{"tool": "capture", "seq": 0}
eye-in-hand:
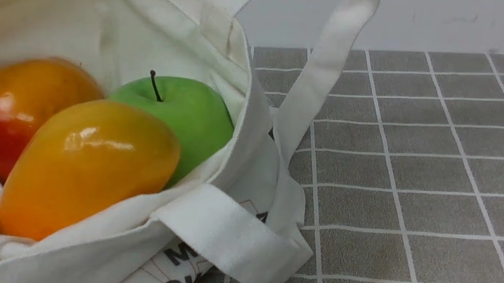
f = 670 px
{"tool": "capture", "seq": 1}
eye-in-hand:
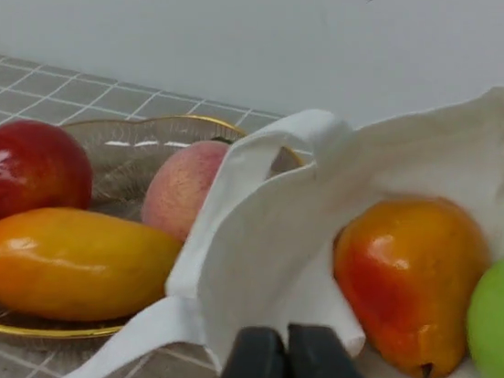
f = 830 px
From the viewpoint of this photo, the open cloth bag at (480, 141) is 42.9 centimetres away.
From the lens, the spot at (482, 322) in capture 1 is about 39.3 centimetres away.
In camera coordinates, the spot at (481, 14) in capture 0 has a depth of 56.9 centimetres.
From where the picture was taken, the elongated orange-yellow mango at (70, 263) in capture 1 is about 45.6 centimetres away.
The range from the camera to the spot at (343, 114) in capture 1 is 69.1 centimetres.
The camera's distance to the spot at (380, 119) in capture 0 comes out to 49.1 centimetres.
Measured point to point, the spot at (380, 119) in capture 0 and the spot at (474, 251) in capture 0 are 14.3 centimetres apart.
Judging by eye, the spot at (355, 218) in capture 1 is 45.2 centimetres from the camera.
